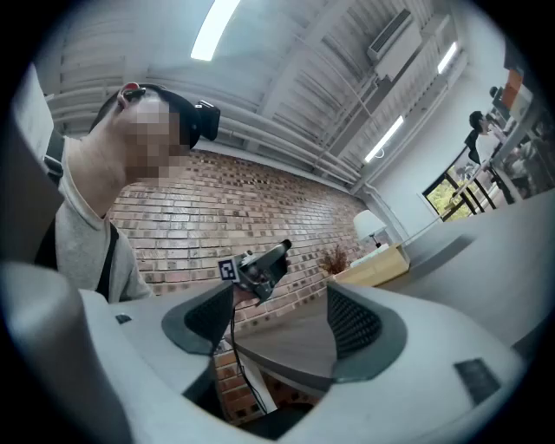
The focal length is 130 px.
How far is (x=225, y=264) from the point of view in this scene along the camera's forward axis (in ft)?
0.781

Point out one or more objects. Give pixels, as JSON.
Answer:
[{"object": "box", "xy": [381, 264]}]

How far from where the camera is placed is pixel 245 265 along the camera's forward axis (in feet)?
0.811
